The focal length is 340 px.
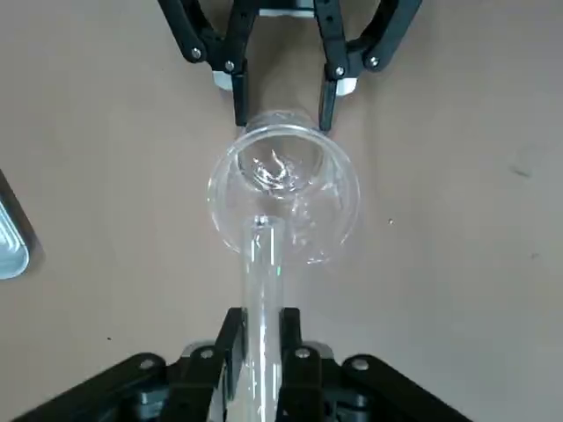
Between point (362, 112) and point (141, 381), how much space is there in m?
0.220

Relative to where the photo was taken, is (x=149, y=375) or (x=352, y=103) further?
(x=352, y=103)

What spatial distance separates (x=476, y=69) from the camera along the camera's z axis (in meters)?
0.240

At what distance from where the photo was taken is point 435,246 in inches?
11.77

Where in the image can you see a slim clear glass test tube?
[262,298]

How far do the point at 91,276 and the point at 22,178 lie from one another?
0.096m

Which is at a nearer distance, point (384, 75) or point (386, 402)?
point (386, 402)

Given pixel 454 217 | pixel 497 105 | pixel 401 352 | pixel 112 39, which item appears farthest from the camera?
pixel 401 352

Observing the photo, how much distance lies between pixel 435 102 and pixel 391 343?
0.233 meters

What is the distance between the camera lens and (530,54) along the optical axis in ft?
0.779

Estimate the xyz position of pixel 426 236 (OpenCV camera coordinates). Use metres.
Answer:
(0.124, 0.017, 0.294)

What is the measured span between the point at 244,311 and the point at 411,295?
0.738 ft

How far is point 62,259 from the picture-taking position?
0.292m

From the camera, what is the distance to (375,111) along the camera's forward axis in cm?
25.0

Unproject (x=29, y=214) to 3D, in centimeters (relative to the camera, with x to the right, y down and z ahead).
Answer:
(-20.6, -0.1, 27.4)

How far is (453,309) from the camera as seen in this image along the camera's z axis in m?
0.328

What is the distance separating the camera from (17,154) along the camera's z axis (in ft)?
0.834

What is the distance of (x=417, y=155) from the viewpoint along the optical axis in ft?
0.869
